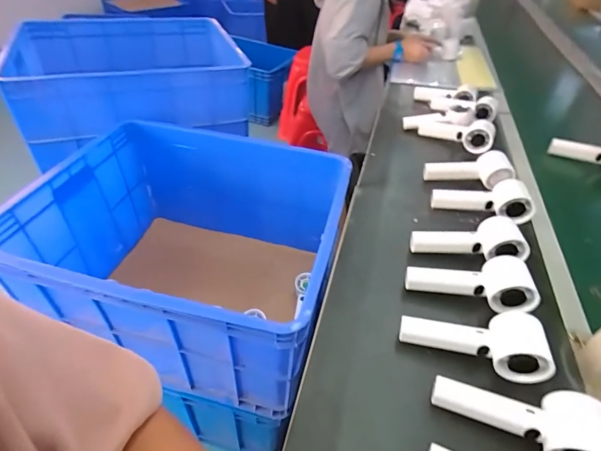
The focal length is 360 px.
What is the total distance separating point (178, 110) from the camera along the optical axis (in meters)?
1.02

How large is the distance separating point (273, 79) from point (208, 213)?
64.72 inches

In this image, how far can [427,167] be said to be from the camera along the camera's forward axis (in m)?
0.72

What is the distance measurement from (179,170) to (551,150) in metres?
0.94

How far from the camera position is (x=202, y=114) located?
1.05 metres

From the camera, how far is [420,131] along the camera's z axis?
888 millimetres

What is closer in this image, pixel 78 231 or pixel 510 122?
pixel 78 231

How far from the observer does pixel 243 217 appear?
43.13 inches

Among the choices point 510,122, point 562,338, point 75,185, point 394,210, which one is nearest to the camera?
point 562,338

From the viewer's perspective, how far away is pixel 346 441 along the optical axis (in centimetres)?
36.7

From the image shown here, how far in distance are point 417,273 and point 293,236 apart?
23.73 inches

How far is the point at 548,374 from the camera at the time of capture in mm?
398

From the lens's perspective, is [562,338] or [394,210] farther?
[394,210]

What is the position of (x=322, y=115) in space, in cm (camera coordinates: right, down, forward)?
(9.4, -47.0, 156.0)

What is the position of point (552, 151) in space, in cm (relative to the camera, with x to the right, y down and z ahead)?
(57.7, -16.9, 83.3)

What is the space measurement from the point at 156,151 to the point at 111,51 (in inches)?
25.30

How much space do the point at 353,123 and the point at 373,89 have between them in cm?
16.3

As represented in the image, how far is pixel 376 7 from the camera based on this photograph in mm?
1180

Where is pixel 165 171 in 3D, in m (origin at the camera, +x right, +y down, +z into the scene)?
(-0.382, -0.153, 1.031)

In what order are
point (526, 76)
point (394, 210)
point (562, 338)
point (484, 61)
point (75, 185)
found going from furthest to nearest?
point (484, 61)
point (526, 76)
point (75, 185)
point (394, 210)
point (562, 338)

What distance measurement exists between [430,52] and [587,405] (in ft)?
4.11

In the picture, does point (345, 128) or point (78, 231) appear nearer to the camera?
point (78, 231)

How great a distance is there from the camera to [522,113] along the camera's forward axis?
1225 millimetres
